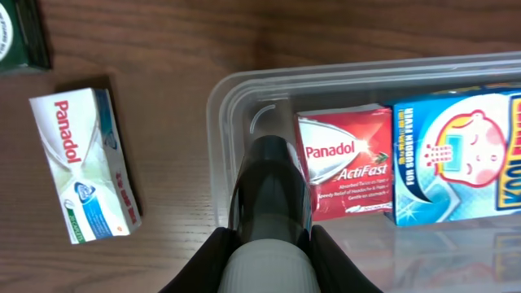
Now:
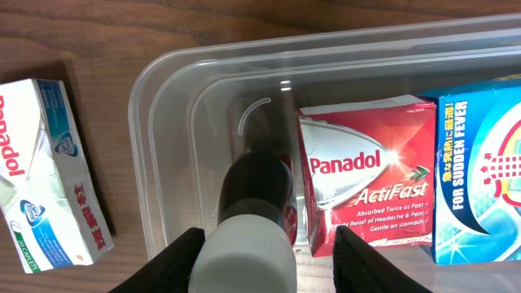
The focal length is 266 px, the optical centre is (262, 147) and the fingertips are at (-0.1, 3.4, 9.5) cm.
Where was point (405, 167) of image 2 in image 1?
[372, 153]
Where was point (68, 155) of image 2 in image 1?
[111, 147]
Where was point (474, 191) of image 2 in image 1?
[420, 171]
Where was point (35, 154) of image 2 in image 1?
[91, 146]
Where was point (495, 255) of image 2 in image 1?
[436, 217]
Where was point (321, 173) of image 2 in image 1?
[314, 157]
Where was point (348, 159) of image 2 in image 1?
[332, 147]
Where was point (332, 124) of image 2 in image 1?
[321, 123]
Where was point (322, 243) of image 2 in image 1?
[315, 209]
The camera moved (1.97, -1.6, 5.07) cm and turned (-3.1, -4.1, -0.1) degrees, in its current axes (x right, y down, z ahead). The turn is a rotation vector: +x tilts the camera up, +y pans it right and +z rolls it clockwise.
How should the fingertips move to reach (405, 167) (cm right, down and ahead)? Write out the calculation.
Same point in image 1: (372, 153)
Lens distortion: small
Without the rotation = (372, 153) rotated by (3.1, 4.1, 0.1) degrees = (395, 139)
Shift in y = 139 - 167 = -28 px
Pixels from centre = 139 - 147 = -8 px
Depth = (focal length × move down - pixels from centre × move ahead) / shift = (266 × (-1.6) - (-8) × 5.07) / (-28) = (-425.6 - (-40.56)) / (-28) = -385.04 / (-28) = 13.8 cm
Right of the camera = (x - centre x) × depth / focal length = (405 - 262) × 13.8 / 266 = 7.4 cm
Down from the camera = (y - centre y) × depth / focal length = (167 - 147) × 13.8 / 266 = 1.0 cm
From the fingertips = (right, down, depth) - fingertips = (7.4, 1.0, 13.8) - (-0.1, 3.4, 9.5) = (7.5, -2.4, 4.3) cm
Between the fingers? no
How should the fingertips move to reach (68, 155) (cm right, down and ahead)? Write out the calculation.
Same point in image 1: (111, 147)
Lens distortion: small
Without the rotation = (111, 147) rotated by (3.1, 4.1, 0.1) degrees = (135, 133)
Shift in x = 135 - 68 = 67 px
Pixels from centre = 135 - 262 = -127 px
Depth = (focal length × move right - pixels from centre × move ahead) / shift = (266 × 1.97 - (-127) × 5.07) / 67 = (524.02 - (-643.89)) / 67 = 1167.91 / 67 = 17.4 cm
Right of the camera ≈ -12.9 cm
Down from the camera ≈ 0.5 cm
From the fingertips = (right, down, depth) - fingertips = (-12.9, 0.5, 17.4) - (-0.1, 3.4, 9.5) = (-12.8, -2.9, 7.9) cm
Between the fingers? no
